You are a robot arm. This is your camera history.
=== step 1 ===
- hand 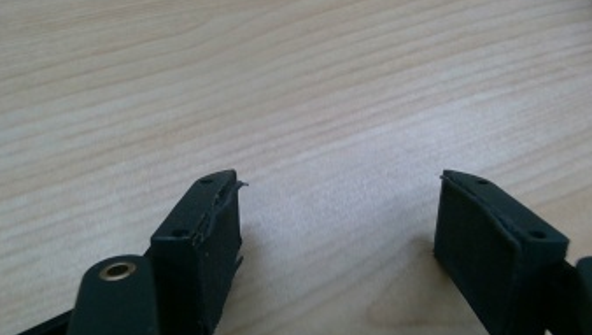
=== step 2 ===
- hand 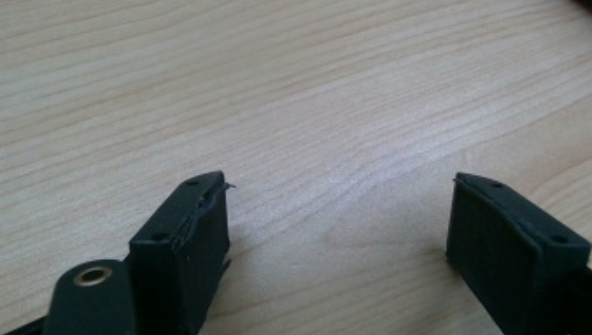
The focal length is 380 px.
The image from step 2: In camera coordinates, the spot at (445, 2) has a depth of 17 centimetres.
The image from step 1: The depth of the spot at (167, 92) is 14 centimetres.
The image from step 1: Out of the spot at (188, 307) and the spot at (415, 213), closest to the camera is the spot at (188, 307).
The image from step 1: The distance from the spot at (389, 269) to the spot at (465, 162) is 5 centimetres.
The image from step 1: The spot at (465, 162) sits 12 centimetres from the camera.
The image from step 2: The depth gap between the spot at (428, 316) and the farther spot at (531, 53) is 5 centimetres.
